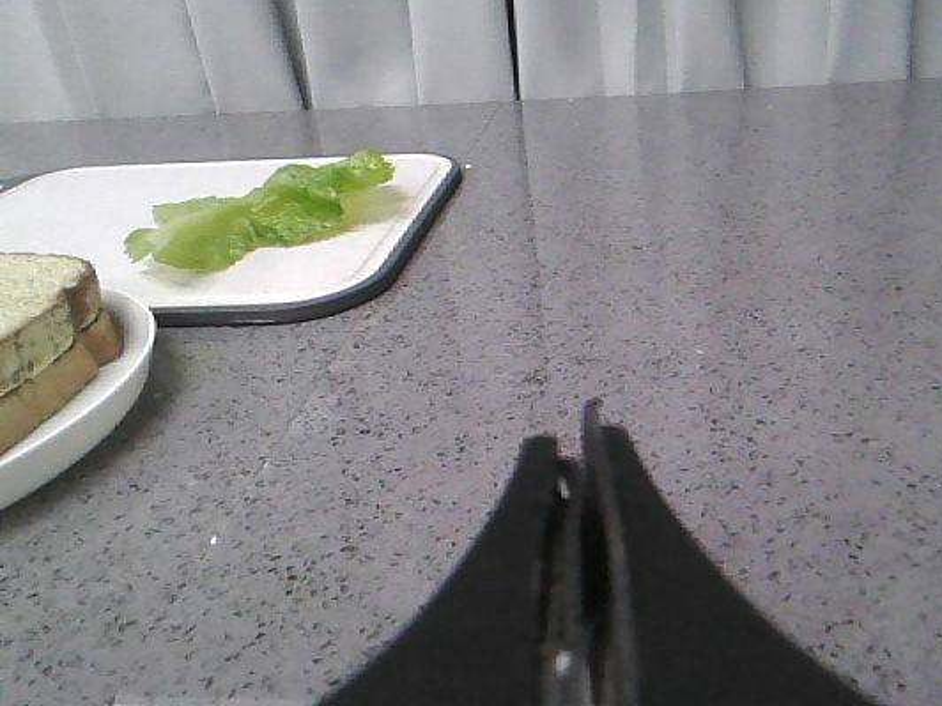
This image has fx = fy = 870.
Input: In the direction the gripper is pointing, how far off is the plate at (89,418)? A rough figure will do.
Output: 15 centimetres
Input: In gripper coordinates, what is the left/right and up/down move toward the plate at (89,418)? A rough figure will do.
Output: 16 centimetres left, 8 centimetres down
